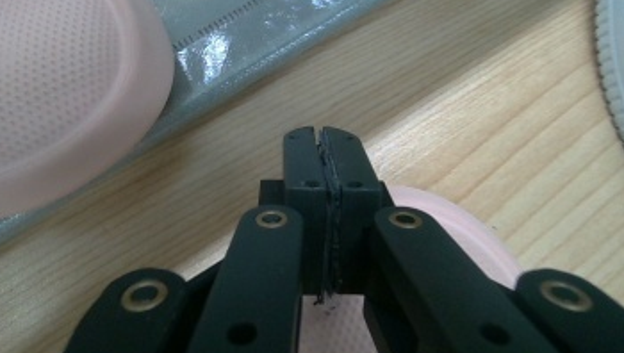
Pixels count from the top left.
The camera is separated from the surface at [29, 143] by 10.0 cm.
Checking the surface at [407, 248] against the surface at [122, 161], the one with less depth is the surface at [407, 248].
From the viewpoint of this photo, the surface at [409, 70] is 15.2 cm away.
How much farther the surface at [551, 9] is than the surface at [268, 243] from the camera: 9.6 cm.
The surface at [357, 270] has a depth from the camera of 8.7 cm.
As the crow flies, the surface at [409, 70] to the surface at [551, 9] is 7.1 cm.
